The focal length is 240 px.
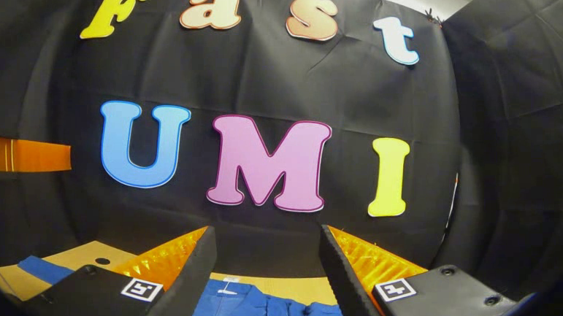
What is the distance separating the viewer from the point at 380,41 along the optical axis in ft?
2.512

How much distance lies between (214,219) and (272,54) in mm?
627

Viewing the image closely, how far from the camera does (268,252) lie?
69.6 centimetres

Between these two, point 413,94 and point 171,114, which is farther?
point 413,94

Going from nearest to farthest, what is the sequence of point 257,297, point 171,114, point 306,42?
point 257,297 → point 171,114 → point 306,42

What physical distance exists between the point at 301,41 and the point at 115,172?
31.83 inches

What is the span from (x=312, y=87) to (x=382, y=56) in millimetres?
348

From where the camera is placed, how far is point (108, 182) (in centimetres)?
61.3

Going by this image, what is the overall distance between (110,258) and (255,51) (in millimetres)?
963

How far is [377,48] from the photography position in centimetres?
75.8

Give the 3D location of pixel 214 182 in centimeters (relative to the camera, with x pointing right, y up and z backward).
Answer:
(-19.6, -8.7, -66.7)

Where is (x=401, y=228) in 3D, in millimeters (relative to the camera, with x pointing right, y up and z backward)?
(431, -300, -726)

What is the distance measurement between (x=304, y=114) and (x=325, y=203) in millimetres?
318

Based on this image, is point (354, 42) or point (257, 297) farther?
point (354, 42)

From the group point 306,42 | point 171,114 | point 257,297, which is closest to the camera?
point 257,297

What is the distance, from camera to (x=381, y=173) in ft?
2.341

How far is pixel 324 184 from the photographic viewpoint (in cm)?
69.3

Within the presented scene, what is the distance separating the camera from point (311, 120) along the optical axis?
0.696 m

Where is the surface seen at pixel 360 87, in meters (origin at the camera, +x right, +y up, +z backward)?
(0.272, 0.264, -0.726)

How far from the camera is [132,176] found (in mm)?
625

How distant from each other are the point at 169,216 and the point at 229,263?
0.261 metres

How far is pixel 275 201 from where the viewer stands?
67.9cm

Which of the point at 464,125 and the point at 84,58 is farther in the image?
the point at 464,125
